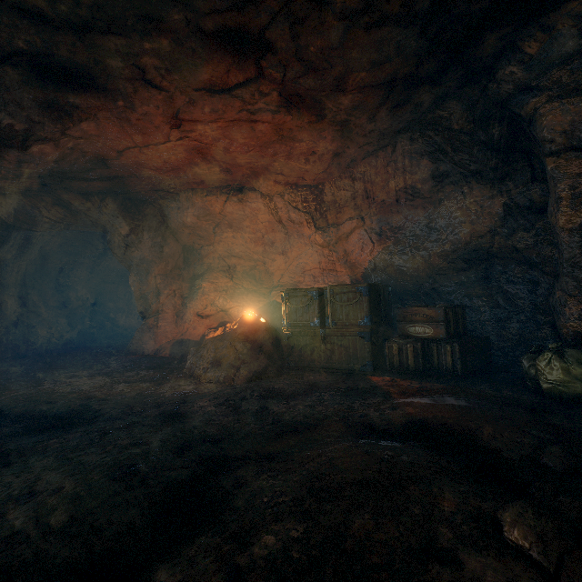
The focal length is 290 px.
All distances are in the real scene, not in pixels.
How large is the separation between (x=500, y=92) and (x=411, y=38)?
2.10 m

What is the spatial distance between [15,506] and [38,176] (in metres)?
7.61

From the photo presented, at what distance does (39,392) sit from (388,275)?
8.47 metres

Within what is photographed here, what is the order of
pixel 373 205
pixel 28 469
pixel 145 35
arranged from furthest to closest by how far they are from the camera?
pixel 373 205
pixel 145 35
pixel 28 469

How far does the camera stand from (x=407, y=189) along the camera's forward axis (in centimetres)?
730

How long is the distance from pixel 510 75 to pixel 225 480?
22.1ft

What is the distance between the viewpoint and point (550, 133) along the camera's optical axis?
4.15 metres

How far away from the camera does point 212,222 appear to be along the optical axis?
382 inches

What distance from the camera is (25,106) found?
4402mm

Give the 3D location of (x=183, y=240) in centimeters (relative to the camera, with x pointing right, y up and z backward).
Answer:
(-382, 179, -1033)

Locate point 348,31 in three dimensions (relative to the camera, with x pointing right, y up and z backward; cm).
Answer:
(72, 324, -363)

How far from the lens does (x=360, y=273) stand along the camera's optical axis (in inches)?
377

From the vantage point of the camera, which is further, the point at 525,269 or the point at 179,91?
the point at 525,269

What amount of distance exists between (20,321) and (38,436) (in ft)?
34.8

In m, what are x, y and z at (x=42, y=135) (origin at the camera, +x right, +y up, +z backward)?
(-4.18, 2.61, -4.89)

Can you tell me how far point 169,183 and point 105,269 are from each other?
1011 centimetres

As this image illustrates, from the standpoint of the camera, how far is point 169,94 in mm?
4578

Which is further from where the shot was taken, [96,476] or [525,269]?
[525,269]

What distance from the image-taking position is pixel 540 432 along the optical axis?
281 cm

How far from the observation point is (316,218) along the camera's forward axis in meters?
8.90

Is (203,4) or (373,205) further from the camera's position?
(373,205)

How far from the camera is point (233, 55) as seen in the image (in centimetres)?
397

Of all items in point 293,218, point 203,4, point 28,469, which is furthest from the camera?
point 293,218
